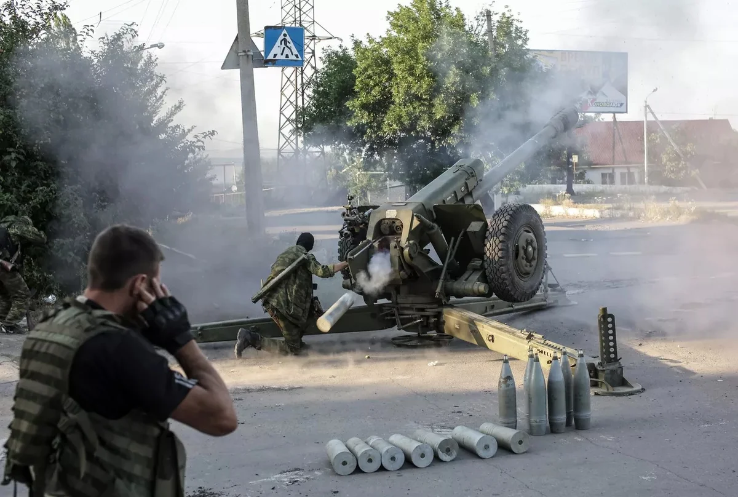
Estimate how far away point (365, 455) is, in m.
5.11
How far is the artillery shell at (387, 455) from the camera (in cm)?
512.9
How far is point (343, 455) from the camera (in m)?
5.09
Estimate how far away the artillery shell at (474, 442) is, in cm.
530.5
